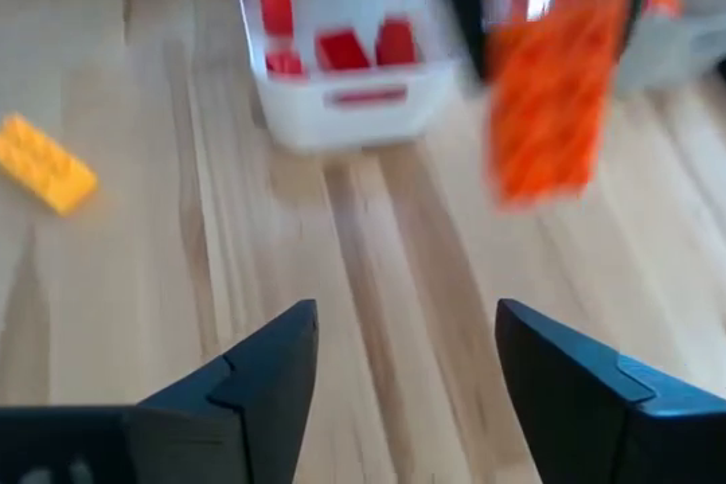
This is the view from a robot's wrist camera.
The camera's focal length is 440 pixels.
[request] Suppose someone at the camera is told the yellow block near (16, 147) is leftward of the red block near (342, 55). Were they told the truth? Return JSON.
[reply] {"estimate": "yes"}
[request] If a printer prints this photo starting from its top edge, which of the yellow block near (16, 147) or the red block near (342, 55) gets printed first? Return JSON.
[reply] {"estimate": "the red block"}
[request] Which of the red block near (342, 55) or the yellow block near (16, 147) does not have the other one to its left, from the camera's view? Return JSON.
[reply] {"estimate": "the yellow block"}
